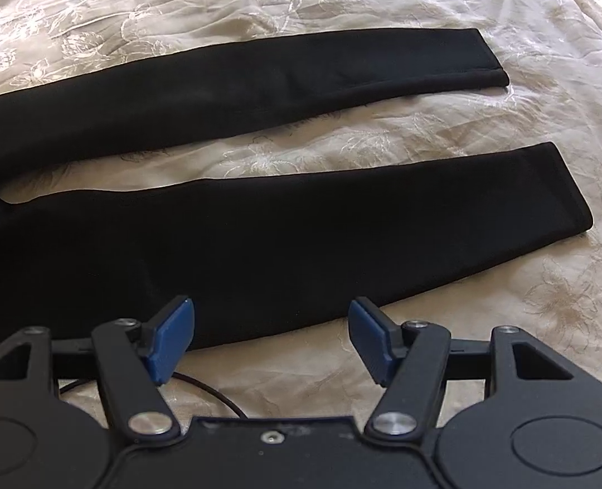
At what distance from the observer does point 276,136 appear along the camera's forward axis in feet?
1.12

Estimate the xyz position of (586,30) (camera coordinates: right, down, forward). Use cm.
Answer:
(43.0, -29.9, 44.5)

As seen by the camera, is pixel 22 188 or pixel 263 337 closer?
pixel 263 337

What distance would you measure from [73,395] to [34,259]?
0.12 meters

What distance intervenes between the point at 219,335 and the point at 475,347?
203 mm

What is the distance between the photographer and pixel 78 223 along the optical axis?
11.52 inches

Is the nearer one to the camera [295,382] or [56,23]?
[295,382]

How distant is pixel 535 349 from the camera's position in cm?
8.0

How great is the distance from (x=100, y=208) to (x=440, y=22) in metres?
0.42

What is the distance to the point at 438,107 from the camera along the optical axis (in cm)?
35.1

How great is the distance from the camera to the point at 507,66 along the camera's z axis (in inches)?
15.53

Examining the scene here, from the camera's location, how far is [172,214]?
0.982 ft

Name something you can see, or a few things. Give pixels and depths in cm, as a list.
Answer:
- pants (207, 239): 29.3 cm

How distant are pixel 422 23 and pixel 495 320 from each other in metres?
0.34

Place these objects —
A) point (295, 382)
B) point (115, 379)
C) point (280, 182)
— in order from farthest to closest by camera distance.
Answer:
point (280, 182) > point (295, 382) > point (115, 379)

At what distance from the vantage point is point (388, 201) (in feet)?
1.00

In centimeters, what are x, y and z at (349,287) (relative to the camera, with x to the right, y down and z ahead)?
(3.3, 2.9, 28.2)

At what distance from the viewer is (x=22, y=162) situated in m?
0.31
